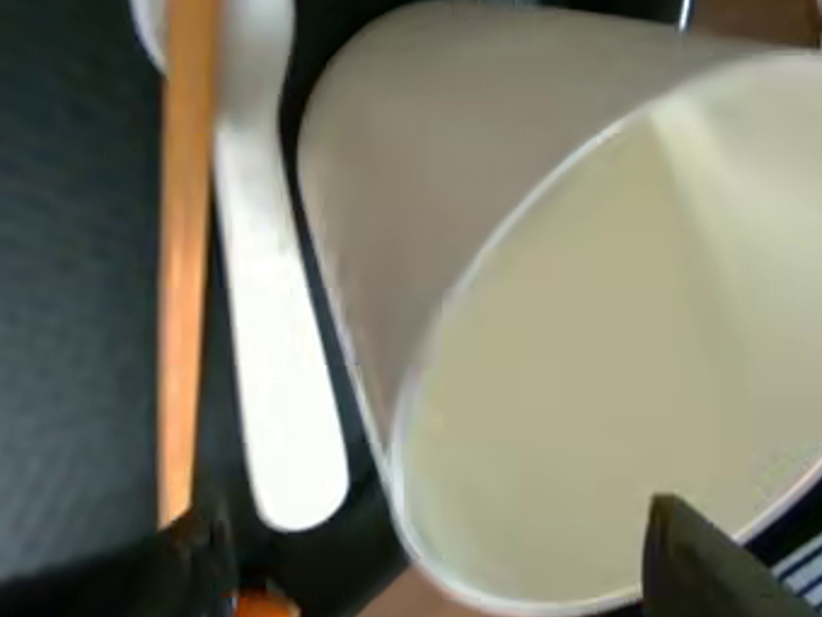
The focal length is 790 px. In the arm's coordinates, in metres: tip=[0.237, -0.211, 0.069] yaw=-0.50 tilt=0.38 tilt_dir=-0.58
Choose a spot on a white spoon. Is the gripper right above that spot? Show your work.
White spoon: at (262, 187)
Spot straight below the gripper: (436, 539)
Error right in the image ≈ -0.006 m
Error up in the image ≈ 0.019 m
Image right, in the arm's axes = (cos(yaw), sin(yaw)) = (cos(-0.50), sin(-0.50)) = (0.878, -0.479)
Image up, in the arm's axes = (-sin(yaw), cos(yaw)) = (0.479, 0.878)
Move = error right × image right + error up × image up = -0.006 × (0.878, -0.479) + 0.019 × (0.479, 0.878) = (0.004, 0.020) m
Goal = tip + move = (0.237, -0.211) + (0.004, 0.020) = (0.241, -0.191) m
Distance to move = √(0.004² + 0.020²) = 0.02040 m
Lined up (within 0.02 m)? 0.02040 ≥ 0.02, so no
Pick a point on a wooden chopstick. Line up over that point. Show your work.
Wooden chopstick: at (184, 187)
Spot straight below the gripper: (436, 539)
Error right in the image ≈ -0.021 m
Error up in the image ≈ 0.023 m
Image right, in the arm's axes = (cos(yaw), sin(yaw)) = (cos(-0.50), sin(-0.50)) = (0.878, -0.479)
Image up, in the arm's axes = (-sin(yaw), cos(yaw)) = (0.479, 0.878)
Move = error right × image right + error up × image up = -0.021 × (0.878, -0.479) + 0.023 × (0.479, 0.878) = (-0.007, 0.030) m
Goal = tip + move = (0.237, -0.211) + (-0.007, 0.030) = (0.230, -0.181) m
Distance to move = √((-0.007)² + 0.030²) = 0.031 m
Already lined up (within 0.02 m)? 0.031 ≥ 0.02, so no
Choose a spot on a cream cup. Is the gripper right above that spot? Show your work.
Cream cup: at (639, 308)
Spot straight below the gripper: (436, 539)
Error right in the image ≈ 0.048 m
Error up in the image ≈ 0.006 m
Image right, in the arm's axes = (cos(yaw), sin(yaw)) = (cos(-0.50), sin(-0.50)) = (0.878, -0.479)
Image up, in the arm's axes = (-sin(yaw), cos(yaw)) = (0.479, 0.878)
Move = error right × image right + error up × image up = 0.048 × (0.878, -0.479) + 0.006 × (0.479, 0.878) = (0.045, -0.018) m
Goal = tip + move = (0.237, -0.211) + (0.045, -0.018) = (0.282, -0.229) m
Distance to move = √(0.045² + (-0.018)²) = 0.048 m
Lined up (within 0.02 m)? 0.048 ≥ 0.02, so no
